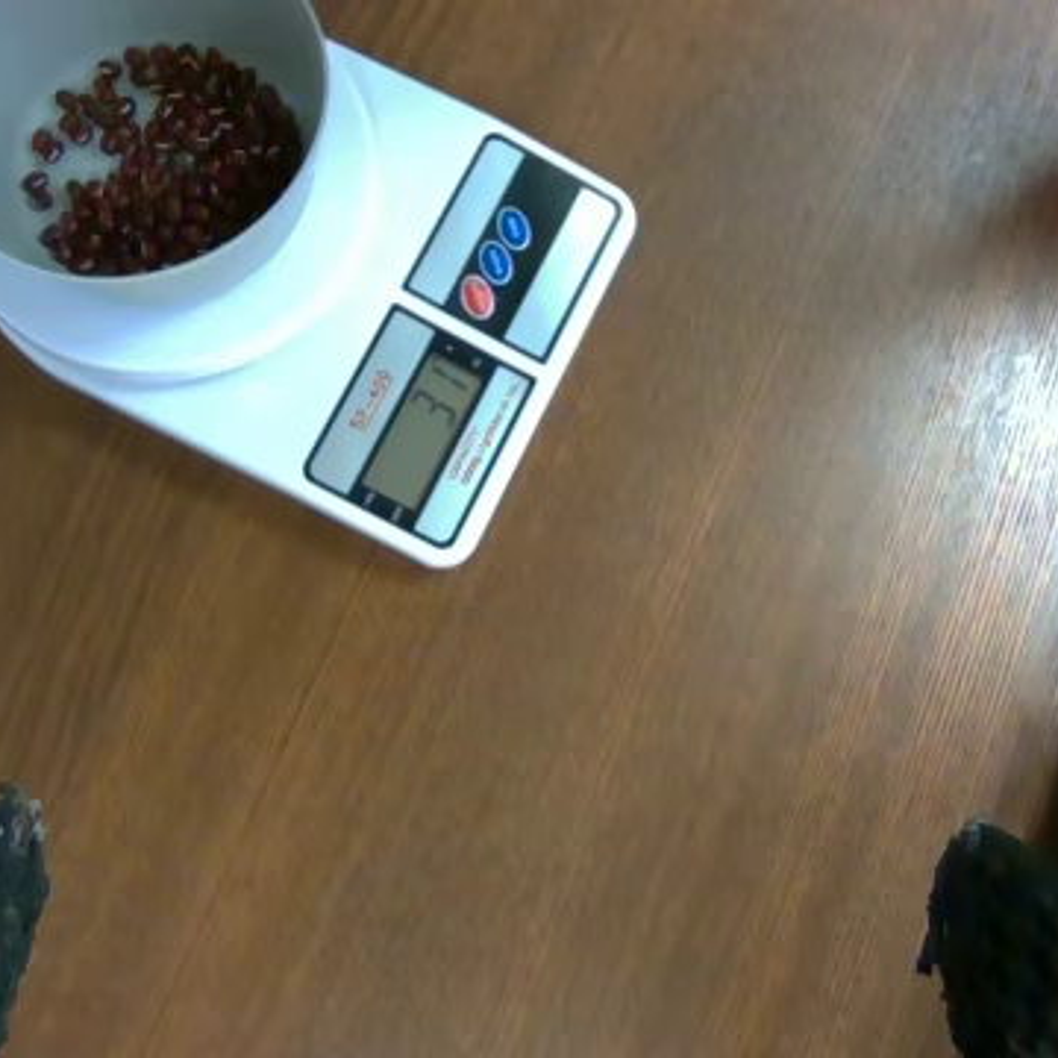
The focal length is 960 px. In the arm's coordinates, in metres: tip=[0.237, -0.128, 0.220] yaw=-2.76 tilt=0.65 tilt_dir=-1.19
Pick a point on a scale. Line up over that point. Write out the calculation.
Scale: pixel (362, 371)
Spot straight below the gripper: (495, 760)
Error right in the image ~ -0.046 m
Error up in the image ~ 0.129 m
Image right, in the arm's axes = (cos(yaw), sin(yaw)) = (cos(-2.76), sin(-2.76)) = (-0.928, -0.372)
Image up, in the arm's axes = (-sin(yaw), cos(yaw)) = (0.372, -0.928)
Move = error right * image right + error up * image up = -0.046 * (-0.928, -0.372) + 0.129 * (0.372, -0.928) = (0.091, -0.103) m
Target = tip + move = (0.237, -0.128) + (0.091, -0.103) = (0.328, -0.231) m
Distance to move = sqrt(0.091**2 + (-0.103)**2) = 0.137 m
Already lined up (within 0.02 m)? 0.137 >= 0.02, so no
